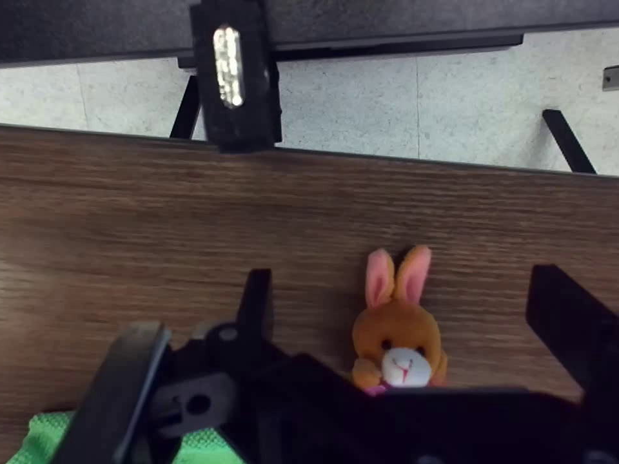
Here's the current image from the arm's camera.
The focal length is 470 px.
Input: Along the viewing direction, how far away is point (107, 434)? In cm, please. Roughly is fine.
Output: about 8cm
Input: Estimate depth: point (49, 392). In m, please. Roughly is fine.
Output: about 0.23m
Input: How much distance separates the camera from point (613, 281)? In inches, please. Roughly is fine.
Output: about 9in
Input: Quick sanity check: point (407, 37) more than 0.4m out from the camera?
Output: no
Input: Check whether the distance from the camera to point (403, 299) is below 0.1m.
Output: no
